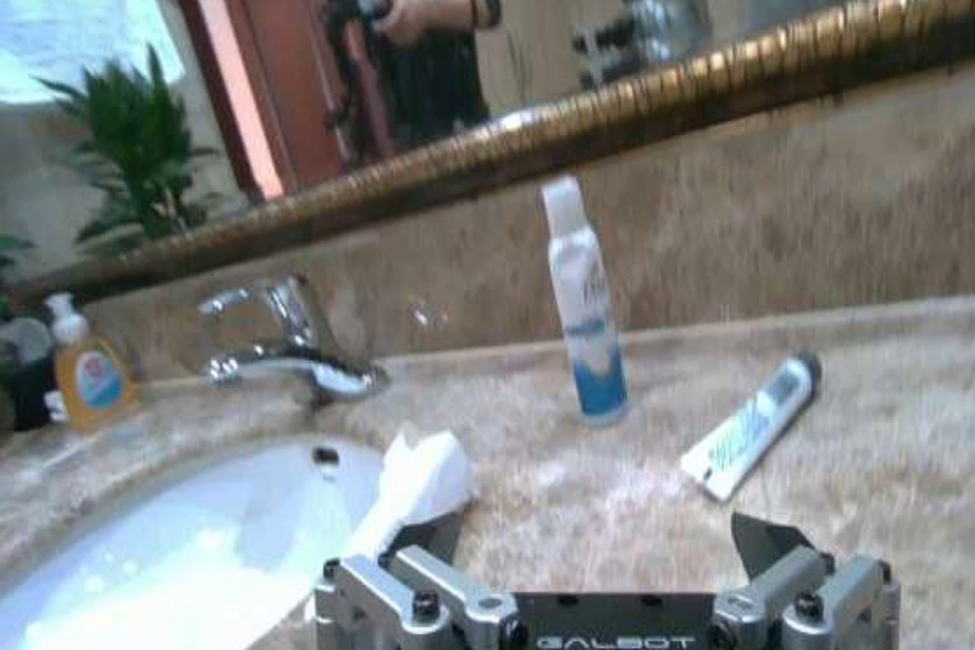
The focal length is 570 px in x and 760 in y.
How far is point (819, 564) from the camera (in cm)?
15.8
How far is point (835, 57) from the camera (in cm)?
41.4
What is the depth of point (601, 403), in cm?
43.1
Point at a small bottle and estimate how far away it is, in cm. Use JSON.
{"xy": [580, 280], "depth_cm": 40.8}
